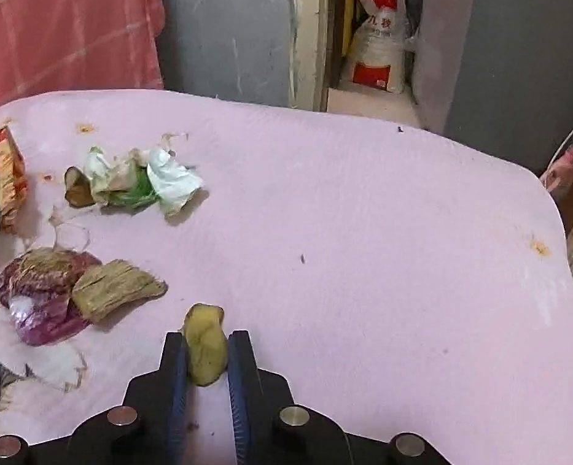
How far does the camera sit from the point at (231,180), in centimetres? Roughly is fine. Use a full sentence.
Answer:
The point at (231,180) appears at a camera distance of 18 cm.
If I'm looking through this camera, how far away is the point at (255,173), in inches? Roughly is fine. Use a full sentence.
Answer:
From the lens, the point at (255,173) is about 7 in away.
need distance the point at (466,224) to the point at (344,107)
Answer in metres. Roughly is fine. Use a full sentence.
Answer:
The segment joining the point at (466,224) and the point at (344,107) has a length of 1.22 m.
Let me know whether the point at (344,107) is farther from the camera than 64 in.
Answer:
no
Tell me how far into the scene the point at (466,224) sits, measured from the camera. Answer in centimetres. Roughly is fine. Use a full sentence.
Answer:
Relative to the camera, the point at (466,224) sits at a depth of 16 cm.
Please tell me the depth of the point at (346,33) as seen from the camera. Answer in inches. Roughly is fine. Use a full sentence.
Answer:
In this image, the depth of the point at (346,33) is roughly 52 in.
